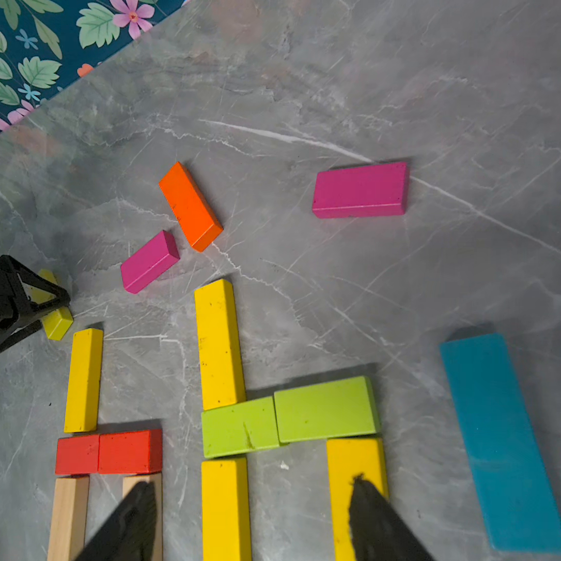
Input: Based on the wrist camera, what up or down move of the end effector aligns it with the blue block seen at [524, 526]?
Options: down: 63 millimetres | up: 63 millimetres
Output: down: 63 millimetres
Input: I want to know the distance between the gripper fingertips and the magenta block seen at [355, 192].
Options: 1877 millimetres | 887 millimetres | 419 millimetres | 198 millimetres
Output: 198 millimetres
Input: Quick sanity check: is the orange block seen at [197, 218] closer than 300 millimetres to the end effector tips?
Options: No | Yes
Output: Yes
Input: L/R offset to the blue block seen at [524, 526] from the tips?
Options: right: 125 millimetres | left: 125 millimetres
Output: right: 125 millimetres
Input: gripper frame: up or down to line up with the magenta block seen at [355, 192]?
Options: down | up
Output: up
